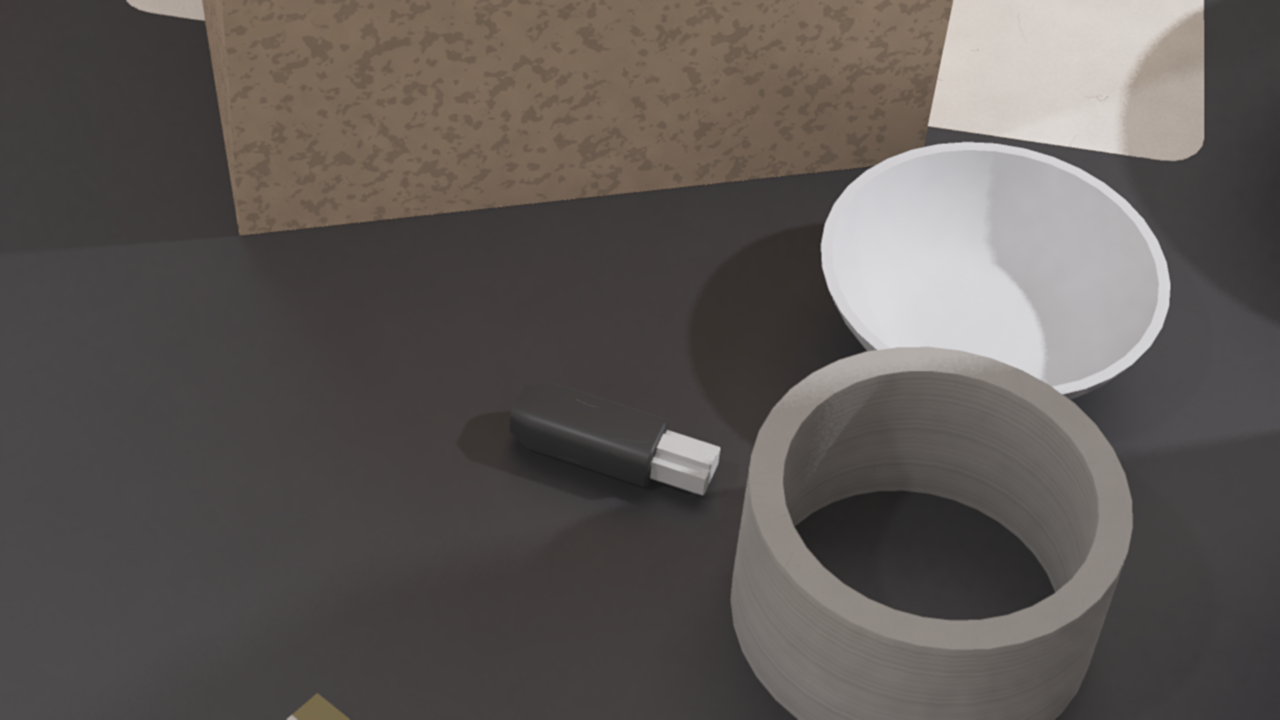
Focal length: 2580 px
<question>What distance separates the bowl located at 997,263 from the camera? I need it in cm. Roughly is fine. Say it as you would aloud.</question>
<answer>Seventy-three centimetres.</answer>
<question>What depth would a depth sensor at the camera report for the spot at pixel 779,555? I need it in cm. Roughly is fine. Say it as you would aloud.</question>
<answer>Sixty centimetres.</answer>
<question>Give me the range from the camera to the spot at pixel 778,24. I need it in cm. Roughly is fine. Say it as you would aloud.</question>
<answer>Seventy-one centimetres.</answer>
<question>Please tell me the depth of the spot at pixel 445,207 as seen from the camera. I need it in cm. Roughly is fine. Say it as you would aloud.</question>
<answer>Seventy-three centimetres.</answer>
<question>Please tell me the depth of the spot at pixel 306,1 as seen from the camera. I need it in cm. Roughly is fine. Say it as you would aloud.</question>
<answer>Sixty-six centimetres.</answer>
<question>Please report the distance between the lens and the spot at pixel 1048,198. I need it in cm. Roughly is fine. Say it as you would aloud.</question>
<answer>Seventy-three centimetres.</answer>
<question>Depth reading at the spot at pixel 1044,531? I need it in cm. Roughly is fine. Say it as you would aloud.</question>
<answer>Sixty-six centimetres.</answer>
